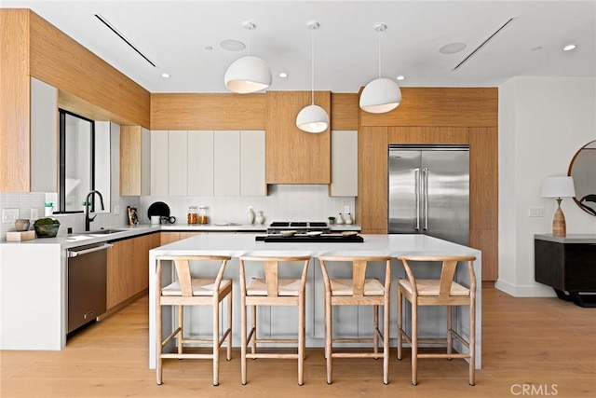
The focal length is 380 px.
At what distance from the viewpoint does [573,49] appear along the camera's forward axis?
152 inches

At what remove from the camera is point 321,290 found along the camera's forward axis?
302 centimetres

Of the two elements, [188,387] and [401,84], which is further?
[401,84]

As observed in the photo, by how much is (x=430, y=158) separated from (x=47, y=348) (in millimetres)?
4638

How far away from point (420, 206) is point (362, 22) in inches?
104

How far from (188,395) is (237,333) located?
29.7 inches

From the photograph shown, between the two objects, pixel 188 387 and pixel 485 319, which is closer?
pixel 188 387

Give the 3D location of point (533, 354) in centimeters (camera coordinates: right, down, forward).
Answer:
(183, 121, 299)

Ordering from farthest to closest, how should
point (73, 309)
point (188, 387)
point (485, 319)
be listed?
point (485, 319)
point (73, 309)
point (188, 387)

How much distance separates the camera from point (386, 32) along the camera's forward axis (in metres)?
3.42

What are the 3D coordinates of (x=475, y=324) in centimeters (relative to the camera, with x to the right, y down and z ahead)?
(121, 86, 262)

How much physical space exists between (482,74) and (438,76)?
1.68 feet

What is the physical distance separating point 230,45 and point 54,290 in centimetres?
266

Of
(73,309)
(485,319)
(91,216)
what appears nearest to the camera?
(73,309)

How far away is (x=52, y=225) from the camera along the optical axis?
3.51 meters

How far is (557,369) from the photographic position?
2.74 meters

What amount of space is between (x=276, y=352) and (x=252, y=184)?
2843 millimetres

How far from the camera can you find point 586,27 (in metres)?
3.35

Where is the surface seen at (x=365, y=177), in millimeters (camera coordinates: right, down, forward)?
(909, -288, 5156)

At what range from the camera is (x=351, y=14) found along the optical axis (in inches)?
122

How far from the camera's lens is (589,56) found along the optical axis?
404cm

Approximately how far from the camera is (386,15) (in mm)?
3121

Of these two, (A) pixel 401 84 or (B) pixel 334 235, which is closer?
(B) pixel 334 235
